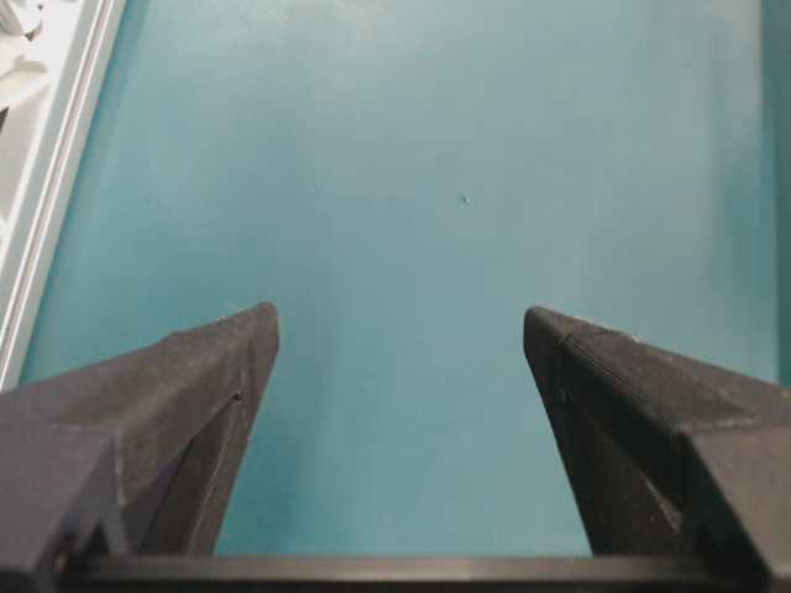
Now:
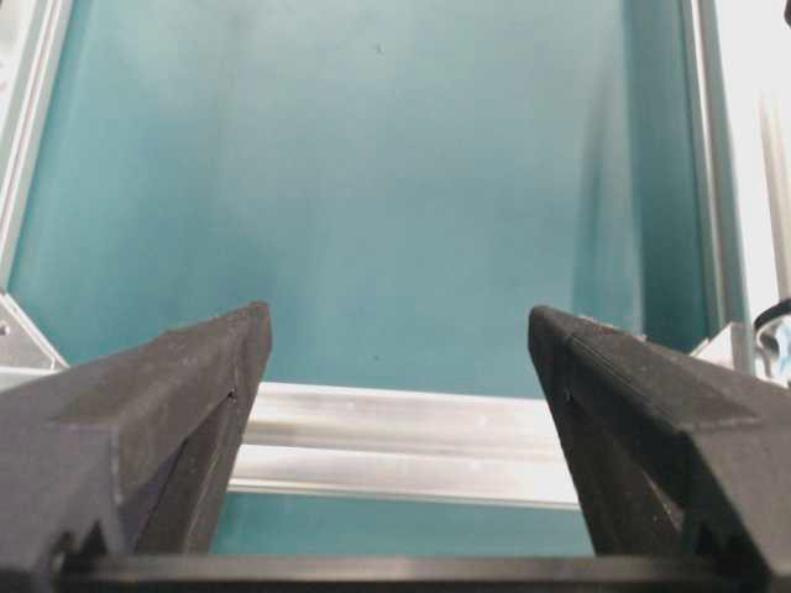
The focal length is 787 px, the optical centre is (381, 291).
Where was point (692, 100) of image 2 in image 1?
out of view
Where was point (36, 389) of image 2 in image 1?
on the gripper
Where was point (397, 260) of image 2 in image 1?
[472, 484]
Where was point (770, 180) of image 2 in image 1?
out of view
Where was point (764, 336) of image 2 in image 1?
out of view
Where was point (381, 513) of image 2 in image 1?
out of view
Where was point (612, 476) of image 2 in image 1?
on the gripper
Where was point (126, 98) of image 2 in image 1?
[151, 246]
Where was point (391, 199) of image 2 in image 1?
[469, 401]
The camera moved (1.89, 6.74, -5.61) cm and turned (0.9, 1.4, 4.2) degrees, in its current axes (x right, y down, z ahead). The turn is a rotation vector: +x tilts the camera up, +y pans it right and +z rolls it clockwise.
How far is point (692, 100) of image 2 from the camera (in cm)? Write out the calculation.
In image 1: out of view, so can't triangulate
Depth ≈ 30.0 cm
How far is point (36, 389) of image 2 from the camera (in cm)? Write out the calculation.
In image 1: it moves with the camera, so can't triangulate
Depth ≈ 11.2 cm
